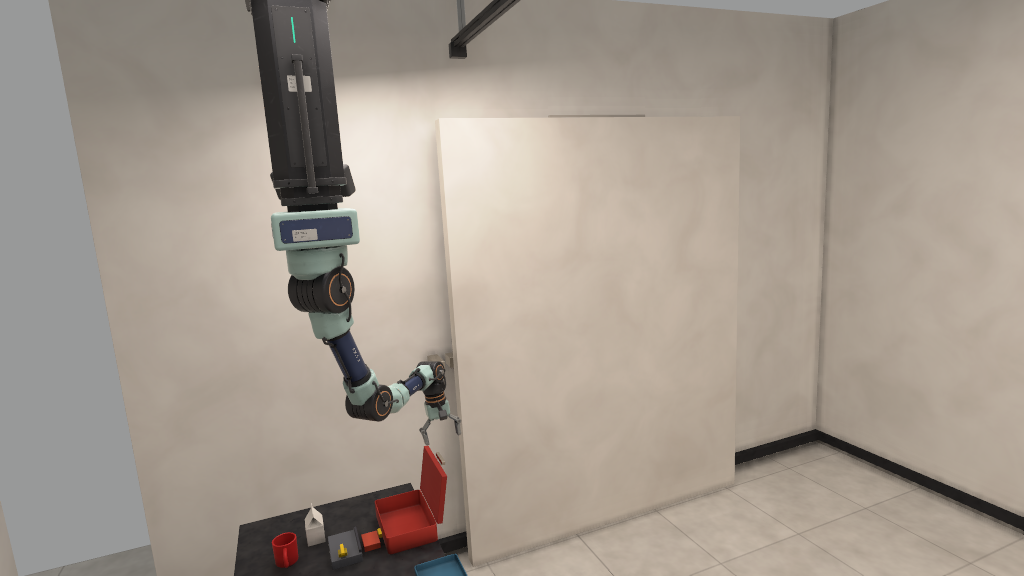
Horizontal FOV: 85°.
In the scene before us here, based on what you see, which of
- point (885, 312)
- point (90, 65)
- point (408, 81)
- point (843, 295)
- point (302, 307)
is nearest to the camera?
point (302, 307)

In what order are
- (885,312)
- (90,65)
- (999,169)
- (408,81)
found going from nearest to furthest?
(90,65) → (408,81) → (999,169) → (885,312)

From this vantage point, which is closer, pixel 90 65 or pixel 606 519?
pixel 90 65

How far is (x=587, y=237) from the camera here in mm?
2723

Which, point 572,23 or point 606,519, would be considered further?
point 606,519

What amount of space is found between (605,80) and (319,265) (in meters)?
2.062

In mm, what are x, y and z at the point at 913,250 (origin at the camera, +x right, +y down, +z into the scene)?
(2202, -206, 3073)

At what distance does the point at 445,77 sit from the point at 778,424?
2.972 meters

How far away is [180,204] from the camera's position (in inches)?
86.34

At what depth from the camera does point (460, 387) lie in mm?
2580

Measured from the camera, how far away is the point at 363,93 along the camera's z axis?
2.392 m

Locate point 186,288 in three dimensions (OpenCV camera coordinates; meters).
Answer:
(-1.303, 0.002, 2.242)

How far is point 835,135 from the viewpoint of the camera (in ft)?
11.208

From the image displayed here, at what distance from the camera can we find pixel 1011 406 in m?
2.735

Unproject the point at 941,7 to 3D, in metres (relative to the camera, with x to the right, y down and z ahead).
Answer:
(2.153, -1.406, 2.809)

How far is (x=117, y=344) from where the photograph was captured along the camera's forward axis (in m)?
2.179

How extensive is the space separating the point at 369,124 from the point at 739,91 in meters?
2.071

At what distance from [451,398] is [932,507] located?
2648mm

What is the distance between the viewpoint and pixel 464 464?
2658 mm

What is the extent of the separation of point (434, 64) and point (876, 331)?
2923mm

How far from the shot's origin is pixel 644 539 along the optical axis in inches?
113.37

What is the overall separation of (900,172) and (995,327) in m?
0.925

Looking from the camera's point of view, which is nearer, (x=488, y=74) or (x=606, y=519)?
(x=488, y=74)
